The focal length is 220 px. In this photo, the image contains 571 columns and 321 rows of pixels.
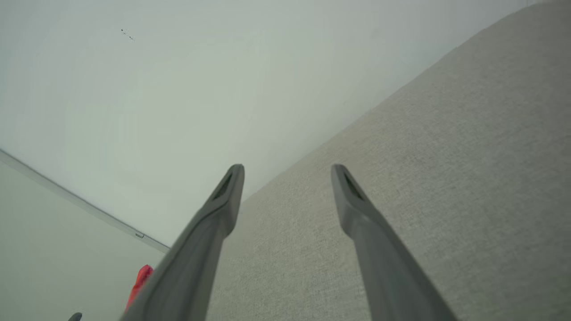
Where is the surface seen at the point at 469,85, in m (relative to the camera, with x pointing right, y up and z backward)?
(0.239, 0.094, -0.275)

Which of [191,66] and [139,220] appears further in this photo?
[139,220]

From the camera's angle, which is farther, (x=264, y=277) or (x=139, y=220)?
(x=139, y=220)

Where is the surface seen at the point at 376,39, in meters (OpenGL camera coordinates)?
(0.218, 0.283, -0.512)

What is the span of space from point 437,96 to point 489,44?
11.8 centimetres

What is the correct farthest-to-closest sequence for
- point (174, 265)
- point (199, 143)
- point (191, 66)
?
point (199, 143) > point (191, 66) > point (174, 265)

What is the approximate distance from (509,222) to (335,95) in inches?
19.17

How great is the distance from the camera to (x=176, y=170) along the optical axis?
0.774 metres

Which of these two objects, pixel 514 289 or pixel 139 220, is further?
pixel 139 220

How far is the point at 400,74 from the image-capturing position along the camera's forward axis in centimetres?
54.9

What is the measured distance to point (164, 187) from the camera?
0.825 meters

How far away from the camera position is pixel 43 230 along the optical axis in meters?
0.761

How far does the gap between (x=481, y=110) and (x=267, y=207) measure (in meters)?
0.359

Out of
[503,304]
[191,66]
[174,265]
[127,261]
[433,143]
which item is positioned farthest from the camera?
[127,261]

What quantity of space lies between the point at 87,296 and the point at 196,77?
0.883m

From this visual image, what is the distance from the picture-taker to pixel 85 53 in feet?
1.874

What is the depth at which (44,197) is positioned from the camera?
2.688ft

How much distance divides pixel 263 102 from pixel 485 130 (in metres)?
0.497

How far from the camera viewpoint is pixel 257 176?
75.9cm

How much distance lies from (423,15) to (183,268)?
643mm

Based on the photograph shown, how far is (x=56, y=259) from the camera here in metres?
0.742

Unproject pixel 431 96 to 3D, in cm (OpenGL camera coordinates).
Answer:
(21.4, 9.0, -31.3)

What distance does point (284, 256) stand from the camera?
0.302 meters
